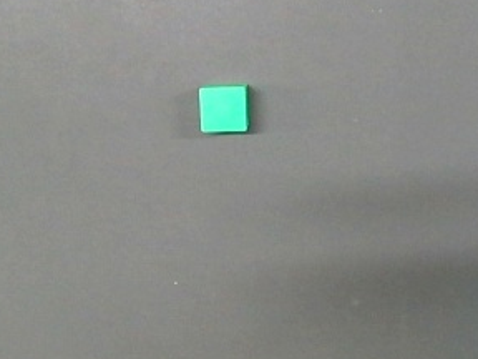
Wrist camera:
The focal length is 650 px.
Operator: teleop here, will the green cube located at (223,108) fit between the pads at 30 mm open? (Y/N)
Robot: N
